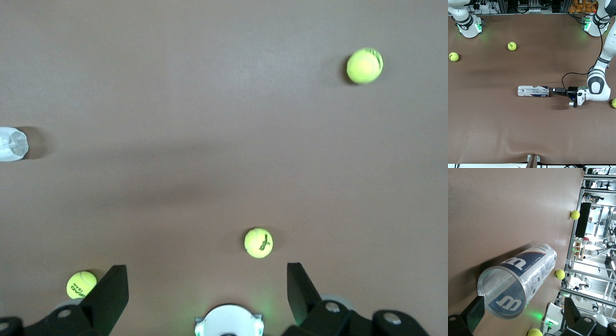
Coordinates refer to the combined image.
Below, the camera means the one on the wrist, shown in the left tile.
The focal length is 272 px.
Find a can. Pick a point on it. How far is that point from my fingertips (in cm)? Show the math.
Where the fingertips would meet: at (207, 268), depth ≈ 16.4 cm
Can: at (13, 144), depth ≈ 57.4 cm
Ahead = object depth - fingertip depth = 57.4 - 16.4 = 41.0 cm
Right of the fingertips ≈ -44.4 cm
Down from the fingertips ≈ -11.2 cm
Distance = √(ahead² + right² + down²) = √(41.0² + (-44.4)² + (-11.2)²) = 61.5 cm
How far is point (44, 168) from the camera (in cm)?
64.2
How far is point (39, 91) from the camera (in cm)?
59.8
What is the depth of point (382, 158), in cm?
63.8
